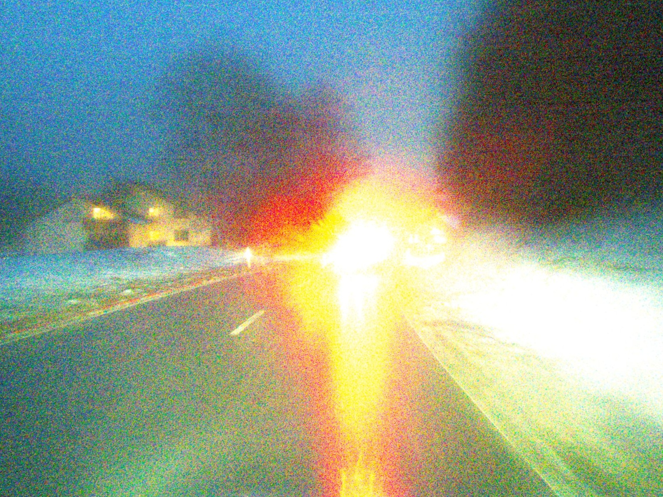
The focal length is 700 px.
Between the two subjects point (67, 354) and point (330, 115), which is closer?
point (67, 354)

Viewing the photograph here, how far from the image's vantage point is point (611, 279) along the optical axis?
11.8m

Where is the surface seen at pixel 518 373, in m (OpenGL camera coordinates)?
(2.09, -1.33, -7.90)

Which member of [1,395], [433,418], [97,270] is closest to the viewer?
[433,418]

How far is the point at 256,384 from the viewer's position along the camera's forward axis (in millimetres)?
7717

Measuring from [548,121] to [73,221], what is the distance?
68.1m

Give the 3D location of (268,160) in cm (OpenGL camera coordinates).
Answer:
(-463, 615, -5169)

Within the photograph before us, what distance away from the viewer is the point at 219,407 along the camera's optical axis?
6579 millimetres

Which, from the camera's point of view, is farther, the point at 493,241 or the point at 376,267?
the point at 376,267

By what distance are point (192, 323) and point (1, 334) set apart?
3.38 metres

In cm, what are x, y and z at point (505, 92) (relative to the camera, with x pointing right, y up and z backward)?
(611, 521, -2462)

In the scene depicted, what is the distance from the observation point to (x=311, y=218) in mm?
67259

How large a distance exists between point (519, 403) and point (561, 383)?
1.14 m

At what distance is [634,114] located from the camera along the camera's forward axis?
14.8m

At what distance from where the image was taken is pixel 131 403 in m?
6.58

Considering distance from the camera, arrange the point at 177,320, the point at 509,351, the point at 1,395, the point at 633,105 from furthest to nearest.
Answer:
the point at 633,105 > the point at 177,320 > the point at 509,351 > the point at 1,395

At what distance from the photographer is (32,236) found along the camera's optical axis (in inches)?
3131

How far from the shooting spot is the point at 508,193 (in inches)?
1227

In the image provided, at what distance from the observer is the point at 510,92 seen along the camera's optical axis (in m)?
24.4

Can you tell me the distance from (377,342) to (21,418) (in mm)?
5628

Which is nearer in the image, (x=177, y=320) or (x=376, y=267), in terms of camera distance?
(x=177, y=320)

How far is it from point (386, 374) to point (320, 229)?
5819 centimetres

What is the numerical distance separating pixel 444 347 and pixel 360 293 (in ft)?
76.0
